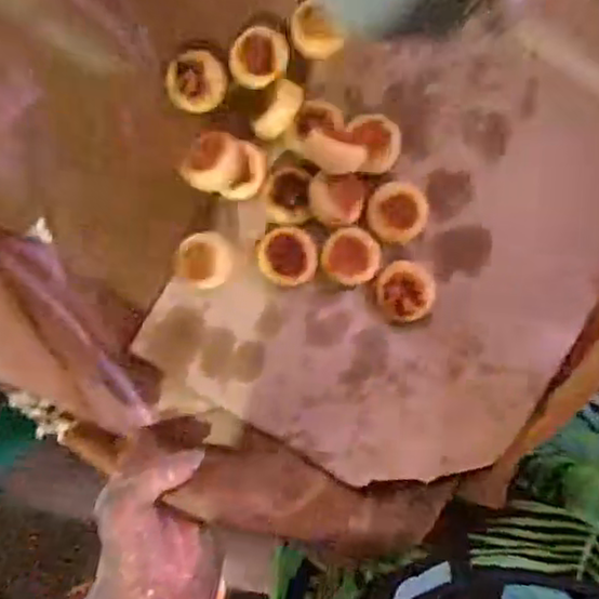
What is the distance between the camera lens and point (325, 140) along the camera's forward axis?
0.461 meters

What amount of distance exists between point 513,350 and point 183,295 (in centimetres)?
23.6

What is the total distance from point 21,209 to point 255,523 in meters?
0.278

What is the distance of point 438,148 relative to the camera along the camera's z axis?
49.8 centimetres

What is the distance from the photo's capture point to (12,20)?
1.546 ft

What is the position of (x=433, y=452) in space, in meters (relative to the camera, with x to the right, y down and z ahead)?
(0.094, 0.108, 0.509)

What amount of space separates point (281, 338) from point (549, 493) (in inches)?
8.54

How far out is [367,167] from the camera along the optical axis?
48.9 centimetres

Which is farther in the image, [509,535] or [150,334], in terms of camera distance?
[150,334]

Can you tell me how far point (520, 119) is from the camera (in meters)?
0.489

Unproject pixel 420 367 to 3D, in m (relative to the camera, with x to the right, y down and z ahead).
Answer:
(0.086, 0.048, 0.514)

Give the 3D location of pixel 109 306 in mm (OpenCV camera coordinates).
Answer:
(-141, 5, 533)

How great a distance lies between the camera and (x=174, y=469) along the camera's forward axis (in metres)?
0.510

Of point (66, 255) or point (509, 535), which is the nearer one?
point (509, 535)

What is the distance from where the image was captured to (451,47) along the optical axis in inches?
18.96

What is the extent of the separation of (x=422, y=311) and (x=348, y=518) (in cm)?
14.8

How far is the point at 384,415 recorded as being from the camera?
20.20 inches

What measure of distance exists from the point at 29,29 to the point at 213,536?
37.0 centimetres

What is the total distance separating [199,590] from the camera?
0.488m

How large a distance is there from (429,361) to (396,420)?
4.8 centimetres
